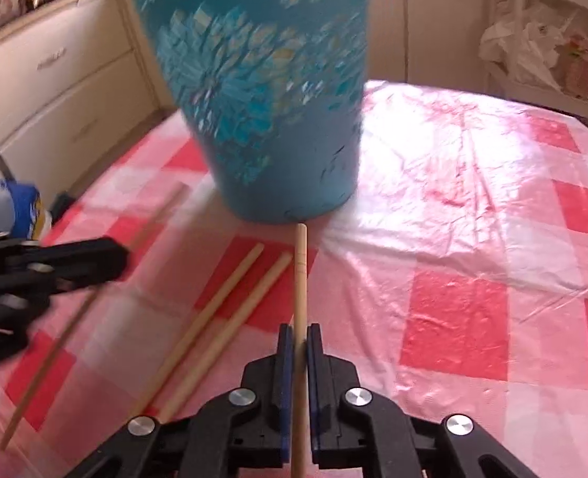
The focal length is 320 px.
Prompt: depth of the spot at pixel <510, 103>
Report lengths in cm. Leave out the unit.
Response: 27.8

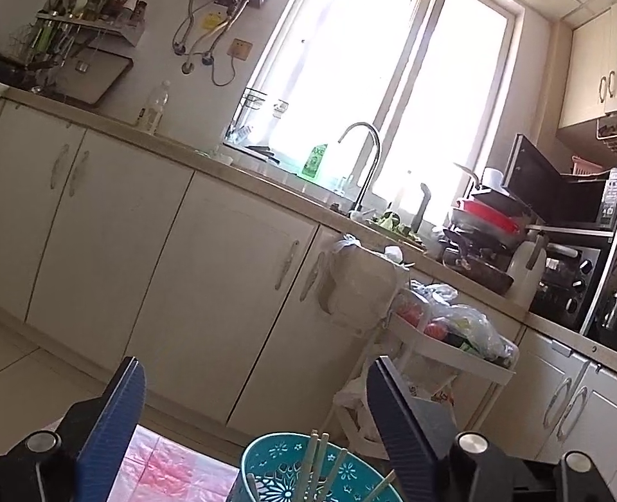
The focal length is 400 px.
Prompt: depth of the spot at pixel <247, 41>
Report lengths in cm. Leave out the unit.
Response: 151.7

